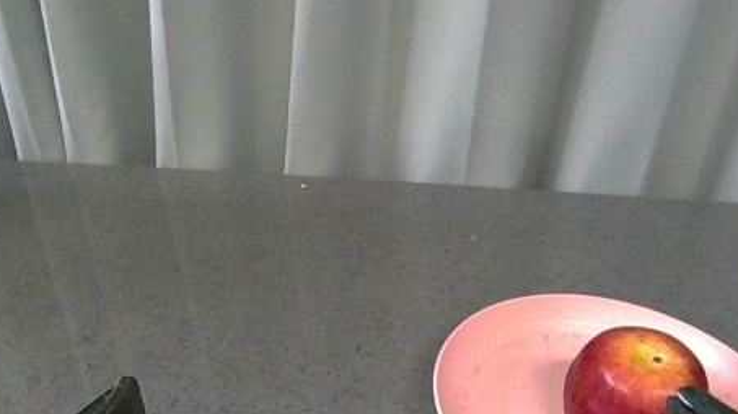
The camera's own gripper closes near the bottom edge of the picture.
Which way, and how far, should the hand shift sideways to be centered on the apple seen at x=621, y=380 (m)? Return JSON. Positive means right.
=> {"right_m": 0.149}
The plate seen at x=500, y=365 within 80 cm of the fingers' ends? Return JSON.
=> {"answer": true}
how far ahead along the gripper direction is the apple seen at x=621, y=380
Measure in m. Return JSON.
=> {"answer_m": 0.205}
